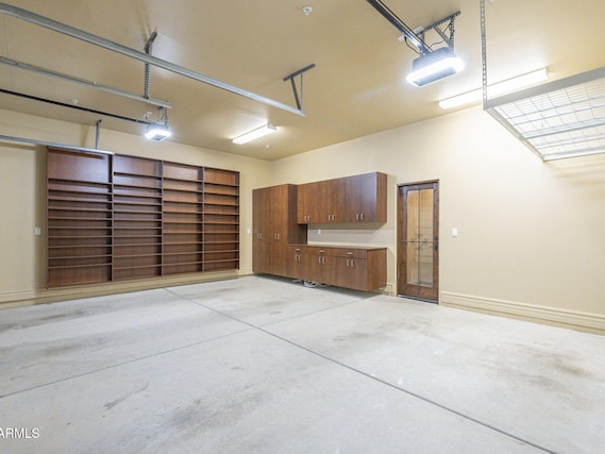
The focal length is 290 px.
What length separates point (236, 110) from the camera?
4.83 meters

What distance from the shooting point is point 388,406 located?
6.94 feet

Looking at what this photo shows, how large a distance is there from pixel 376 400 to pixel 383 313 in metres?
2.41

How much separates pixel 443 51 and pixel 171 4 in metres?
2.49

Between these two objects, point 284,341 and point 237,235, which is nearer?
point 284,341

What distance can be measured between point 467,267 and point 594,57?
9.96 feet

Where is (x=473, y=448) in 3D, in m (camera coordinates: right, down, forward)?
(1.03, 1.34, 1.72)

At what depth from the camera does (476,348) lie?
3.15 m

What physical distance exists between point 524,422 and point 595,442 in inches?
14.0

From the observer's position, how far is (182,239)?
22.2ft

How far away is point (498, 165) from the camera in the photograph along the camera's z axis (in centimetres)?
440

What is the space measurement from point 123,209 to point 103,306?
2.02m

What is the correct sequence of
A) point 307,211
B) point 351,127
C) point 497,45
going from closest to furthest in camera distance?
point 497,45 < point 351,127 < point 307,211

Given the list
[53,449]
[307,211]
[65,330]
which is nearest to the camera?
[53,449]

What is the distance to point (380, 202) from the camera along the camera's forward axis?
5595 mm

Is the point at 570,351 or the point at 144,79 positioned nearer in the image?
the point at 570,351

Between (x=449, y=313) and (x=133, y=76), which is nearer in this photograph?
(x=133, y=76)

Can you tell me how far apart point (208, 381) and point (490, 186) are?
4.70m

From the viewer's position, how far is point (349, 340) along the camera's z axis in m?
3.36

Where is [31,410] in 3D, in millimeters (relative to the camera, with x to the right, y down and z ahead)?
(-1970, 1337, 2076)

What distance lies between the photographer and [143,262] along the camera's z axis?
6.19m

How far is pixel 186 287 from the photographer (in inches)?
257

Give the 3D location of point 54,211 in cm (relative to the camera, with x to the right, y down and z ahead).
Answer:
(-458, -29, 528)
